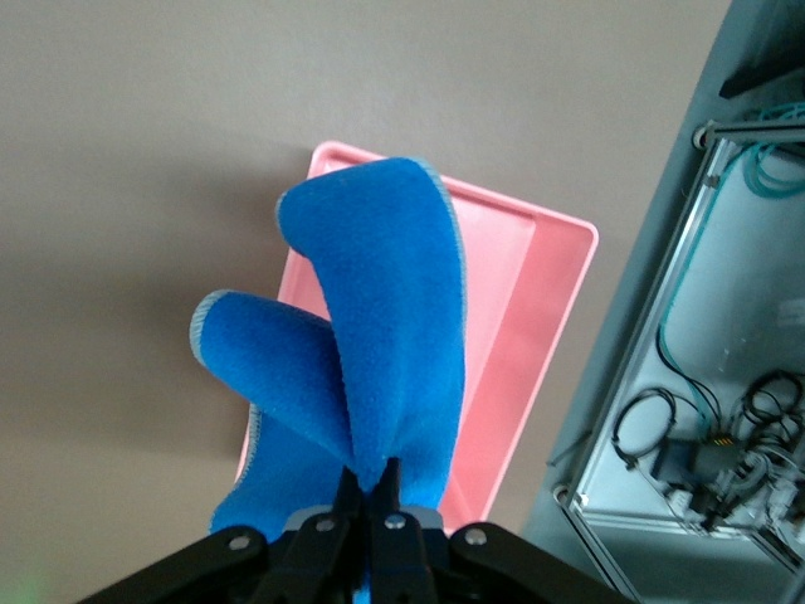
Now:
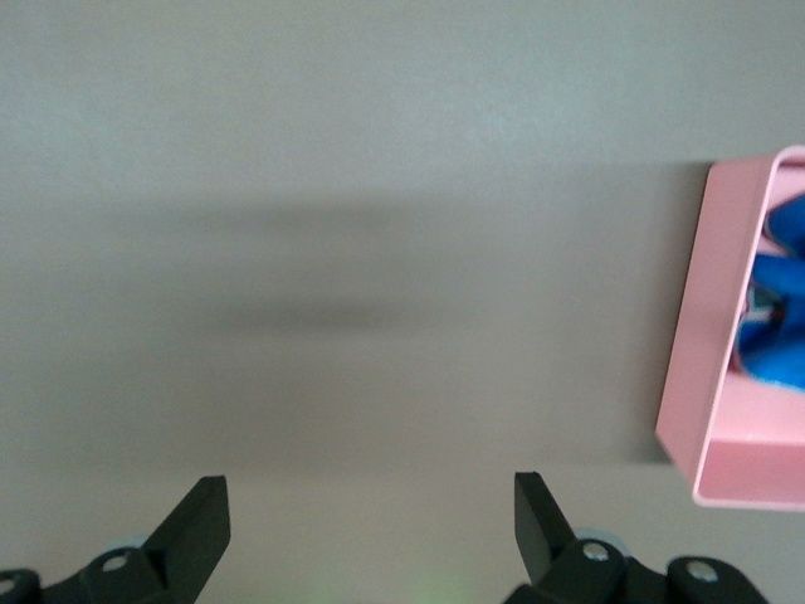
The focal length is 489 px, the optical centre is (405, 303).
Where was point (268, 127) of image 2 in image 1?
out of view
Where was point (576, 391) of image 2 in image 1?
[164, 370]
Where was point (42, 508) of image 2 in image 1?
out of view
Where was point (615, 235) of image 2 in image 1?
[214, 206]
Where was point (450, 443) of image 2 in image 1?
[5, 410]
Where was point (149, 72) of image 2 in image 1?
out of view
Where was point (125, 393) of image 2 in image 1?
out of view
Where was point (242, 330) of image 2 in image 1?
out of view
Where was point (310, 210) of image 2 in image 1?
out of view
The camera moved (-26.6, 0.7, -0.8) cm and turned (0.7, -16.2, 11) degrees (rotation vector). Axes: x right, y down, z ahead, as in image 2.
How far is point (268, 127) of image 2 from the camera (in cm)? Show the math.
Same point in image 1: out of view, so can't triangulate
Depth ≈ 46.5 cm
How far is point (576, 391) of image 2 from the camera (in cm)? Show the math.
Same point in image 1: (164, 370)
Lens distortion: small
Without the rotation = (164, 370) rotated by (-0.7, 16.2, -11) degrees = (333, 399)
Shift in x = 333 - 576 = -243 px
Pixels from centre = 333 - 405 = -72 px
Depth = (focal length * move right - pixels from centre * move ahead) / shift = (489 * (-26.6) - (-72) * (-0.8)) / (-243) = (-13007.4 - 57.6) / (-243) = -13065 / (-243) = 53.8 cm
